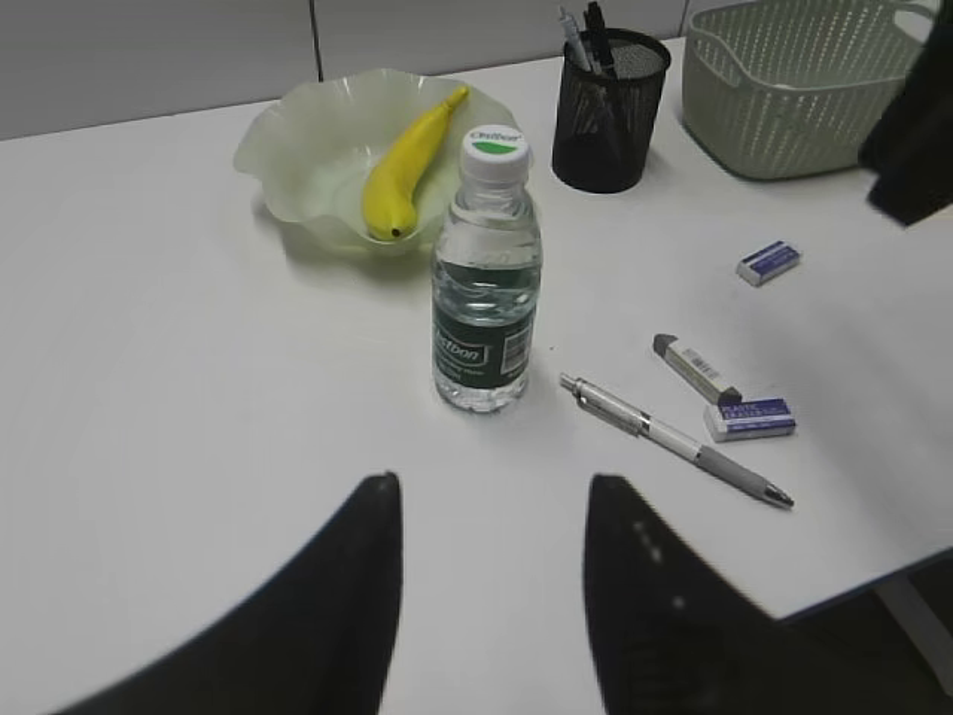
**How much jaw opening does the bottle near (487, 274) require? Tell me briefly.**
Close to 5.5 cm.

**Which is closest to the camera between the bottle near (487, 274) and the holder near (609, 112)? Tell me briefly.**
It's the bottle.

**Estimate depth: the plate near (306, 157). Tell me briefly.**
The plate near (306, 157) sits about 58.0 cm away.

